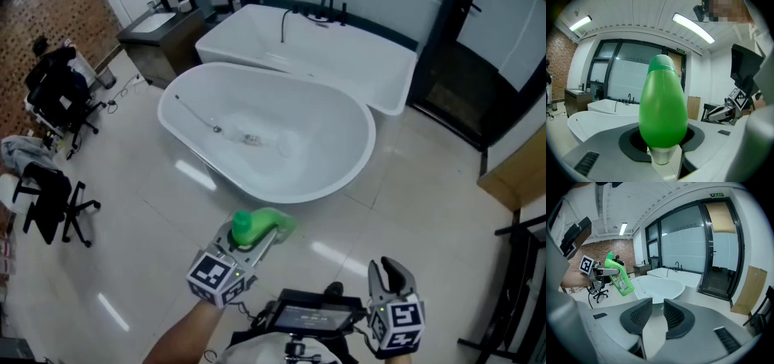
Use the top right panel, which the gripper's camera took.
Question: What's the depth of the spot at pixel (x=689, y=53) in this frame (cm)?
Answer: About 168 cm

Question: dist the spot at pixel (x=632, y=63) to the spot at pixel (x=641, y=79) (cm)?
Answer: About 60 cm

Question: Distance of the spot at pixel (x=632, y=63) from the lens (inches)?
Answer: About 58 in

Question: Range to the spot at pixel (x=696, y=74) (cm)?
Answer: About 163 cm

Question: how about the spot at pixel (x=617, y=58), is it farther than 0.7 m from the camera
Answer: Yep

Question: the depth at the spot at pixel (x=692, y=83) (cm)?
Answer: About 159 cm

